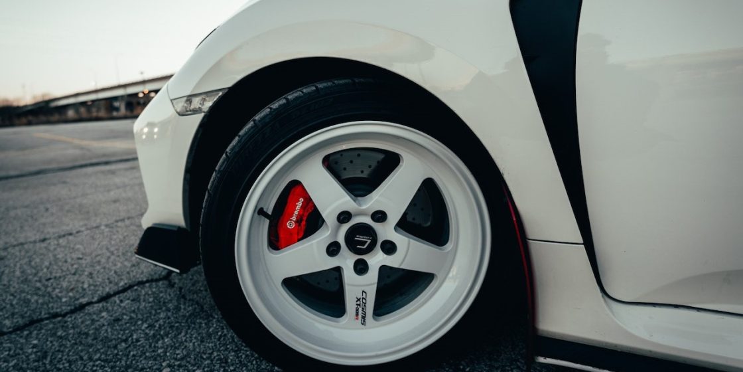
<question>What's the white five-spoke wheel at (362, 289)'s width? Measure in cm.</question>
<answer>around 46.1cm</answer>
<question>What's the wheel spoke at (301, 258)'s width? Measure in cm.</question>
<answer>around 5.9cm</answer>
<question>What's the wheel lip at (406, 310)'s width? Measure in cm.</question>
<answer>around 45.3cm</answer>
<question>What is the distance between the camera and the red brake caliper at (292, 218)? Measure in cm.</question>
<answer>around 85.3cm</answer>
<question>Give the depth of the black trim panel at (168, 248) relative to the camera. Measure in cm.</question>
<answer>around 91.8cm</answer>
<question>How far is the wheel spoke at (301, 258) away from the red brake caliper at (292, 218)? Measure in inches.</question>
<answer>around 3.0in</answer>
